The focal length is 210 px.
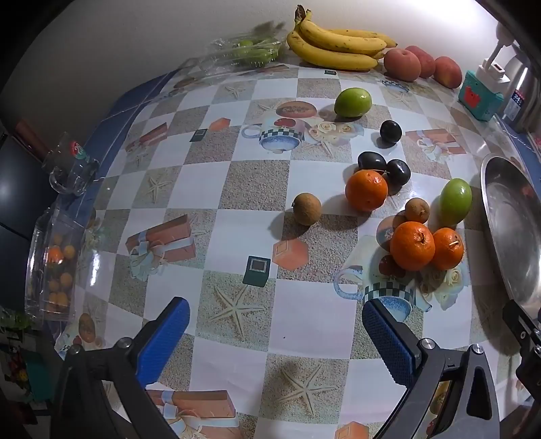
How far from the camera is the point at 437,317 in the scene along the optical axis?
0.439 feet

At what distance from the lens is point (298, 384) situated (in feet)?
0.447

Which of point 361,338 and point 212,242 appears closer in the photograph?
point 361,338

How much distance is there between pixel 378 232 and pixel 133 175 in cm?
32.5

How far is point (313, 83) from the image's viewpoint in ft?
0.832

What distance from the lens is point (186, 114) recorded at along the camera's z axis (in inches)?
10.66

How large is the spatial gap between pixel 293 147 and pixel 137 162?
23.7cm

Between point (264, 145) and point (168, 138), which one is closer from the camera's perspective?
point (264, 145)

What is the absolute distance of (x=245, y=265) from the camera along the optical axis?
17.6 cm

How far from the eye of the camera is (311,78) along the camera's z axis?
0.259 m

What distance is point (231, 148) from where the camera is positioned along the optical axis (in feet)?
0.748

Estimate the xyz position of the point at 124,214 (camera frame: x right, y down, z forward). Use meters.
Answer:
(-0.199, -0.031, 0.223)

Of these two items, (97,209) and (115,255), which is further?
(97,209)

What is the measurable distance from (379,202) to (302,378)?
0.158 m

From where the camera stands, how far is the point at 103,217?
0.759 ft

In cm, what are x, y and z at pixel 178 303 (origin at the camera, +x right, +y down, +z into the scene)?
(-5.1, 3.5, 9.8)

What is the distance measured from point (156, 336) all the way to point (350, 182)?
6.67 inches
